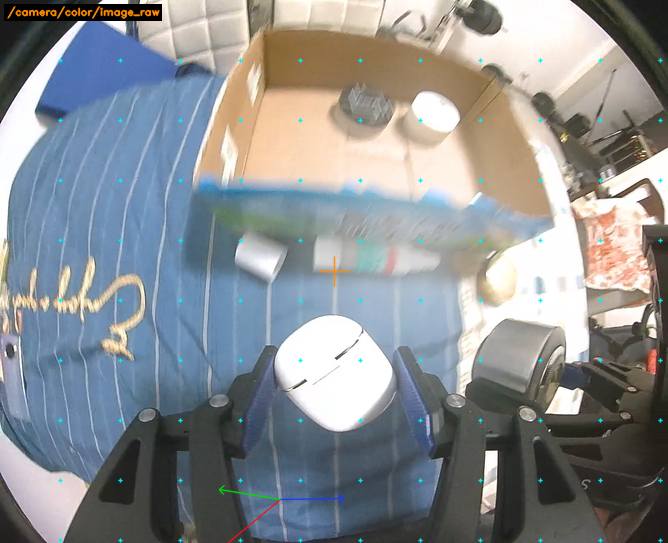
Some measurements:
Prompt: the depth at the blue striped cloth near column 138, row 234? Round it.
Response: Roughly 25cm from the viewpoint.

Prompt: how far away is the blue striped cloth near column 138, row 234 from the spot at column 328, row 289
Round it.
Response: I'd say 25cm.

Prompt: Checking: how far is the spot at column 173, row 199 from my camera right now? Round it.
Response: It's about 26cm away.

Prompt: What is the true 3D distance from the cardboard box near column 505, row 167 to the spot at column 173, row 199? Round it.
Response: About 43cm apart.

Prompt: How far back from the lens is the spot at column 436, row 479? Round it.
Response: 26cm or so.

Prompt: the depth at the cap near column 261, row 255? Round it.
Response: Roughly 25cm from the viewpoint.

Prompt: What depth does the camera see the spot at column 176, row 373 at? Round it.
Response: Its depth is about 24cm.

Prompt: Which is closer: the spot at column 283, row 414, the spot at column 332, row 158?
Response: I'd say the spot at column 283, row 414.

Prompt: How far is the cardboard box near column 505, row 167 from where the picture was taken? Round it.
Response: Somewhere near 25cm.

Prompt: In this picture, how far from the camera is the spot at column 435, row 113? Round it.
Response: Depth: 29cm.

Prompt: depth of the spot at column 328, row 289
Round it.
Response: Depth: 28cm.

